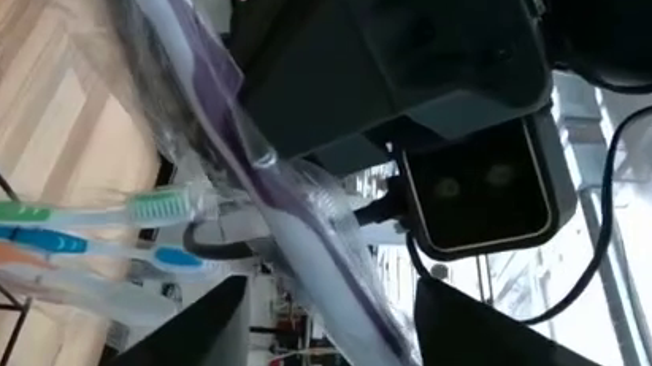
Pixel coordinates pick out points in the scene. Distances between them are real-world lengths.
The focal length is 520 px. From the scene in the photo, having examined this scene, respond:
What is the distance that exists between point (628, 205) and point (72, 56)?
13.666ft

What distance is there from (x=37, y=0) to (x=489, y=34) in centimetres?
41.4

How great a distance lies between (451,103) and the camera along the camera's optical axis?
132mm

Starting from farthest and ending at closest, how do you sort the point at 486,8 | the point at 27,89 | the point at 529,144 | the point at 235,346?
the point at 27,89
the point at 529,144
the point at 486,8
the point at 235,346

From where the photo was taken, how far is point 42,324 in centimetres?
44.0

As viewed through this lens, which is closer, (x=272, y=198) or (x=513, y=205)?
(x=272, y=198)

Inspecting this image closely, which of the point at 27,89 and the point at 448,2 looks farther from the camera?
the point at 27,89

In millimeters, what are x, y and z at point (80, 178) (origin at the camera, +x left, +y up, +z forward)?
(249, 5, 500)

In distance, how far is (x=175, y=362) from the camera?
66mm

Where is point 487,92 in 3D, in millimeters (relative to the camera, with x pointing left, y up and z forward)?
(-39, 22, 128)

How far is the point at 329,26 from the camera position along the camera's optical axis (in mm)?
104

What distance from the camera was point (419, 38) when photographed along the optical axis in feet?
0.401

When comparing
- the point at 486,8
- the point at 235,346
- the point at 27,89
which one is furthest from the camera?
the point at 27,89

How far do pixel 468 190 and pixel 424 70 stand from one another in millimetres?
73

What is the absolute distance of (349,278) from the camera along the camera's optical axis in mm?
96

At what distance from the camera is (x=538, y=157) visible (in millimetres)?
171

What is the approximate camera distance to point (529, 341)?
75 mm

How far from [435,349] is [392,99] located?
0.170 ft

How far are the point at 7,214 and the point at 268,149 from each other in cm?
17.9

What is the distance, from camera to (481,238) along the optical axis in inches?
7.04

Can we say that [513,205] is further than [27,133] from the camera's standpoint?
No

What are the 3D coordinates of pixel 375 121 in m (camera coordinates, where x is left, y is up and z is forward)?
(-0.010, 0.013, 0.109)

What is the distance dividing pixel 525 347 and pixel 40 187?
1.483ft
